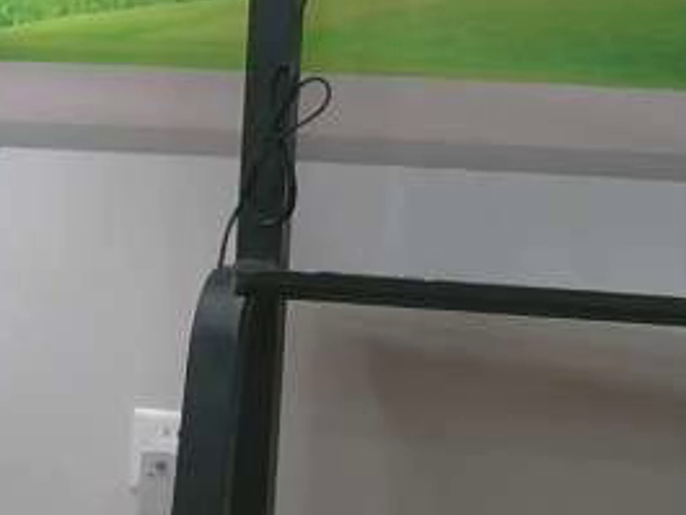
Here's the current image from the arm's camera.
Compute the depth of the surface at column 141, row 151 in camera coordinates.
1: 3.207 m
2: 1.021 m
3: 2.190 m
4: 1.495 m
2

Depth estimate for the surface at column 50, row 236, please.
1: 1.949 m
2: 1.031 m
2

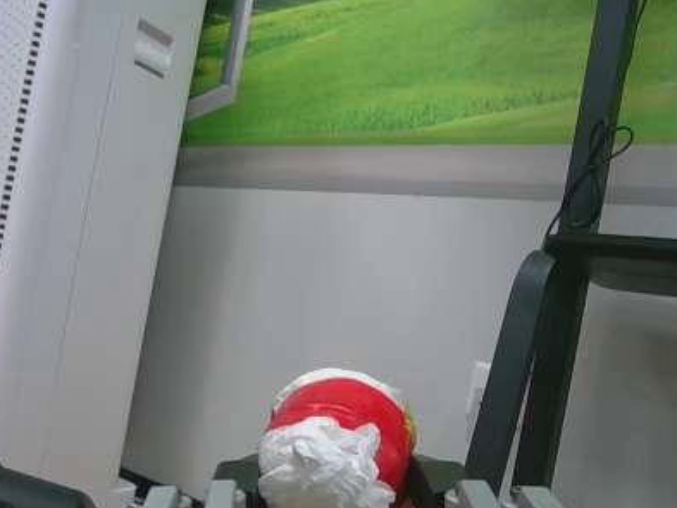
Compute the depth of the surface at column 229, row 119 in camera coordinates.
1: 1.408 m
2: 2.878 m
1

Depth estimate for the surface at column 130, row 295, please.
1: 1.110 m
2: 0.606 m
1

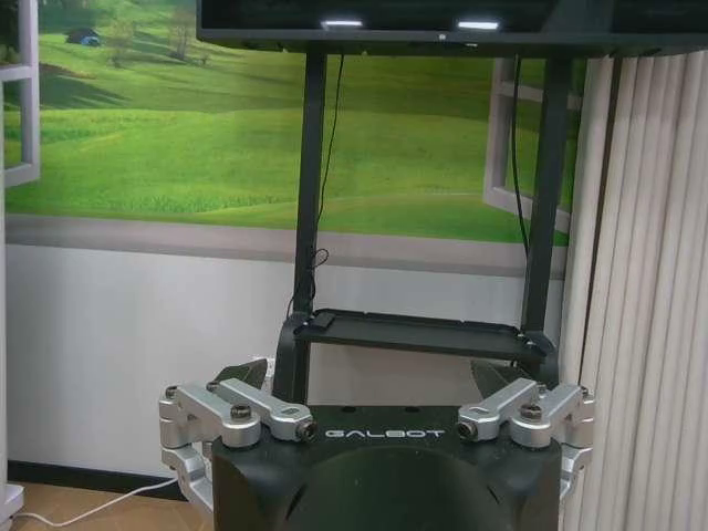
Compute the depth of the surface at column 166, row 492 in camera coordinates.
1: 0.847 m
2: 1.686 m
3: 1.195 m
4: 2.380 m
3

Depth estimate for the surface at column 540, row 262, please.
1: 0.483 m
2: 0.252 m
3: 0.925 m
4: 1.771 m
3

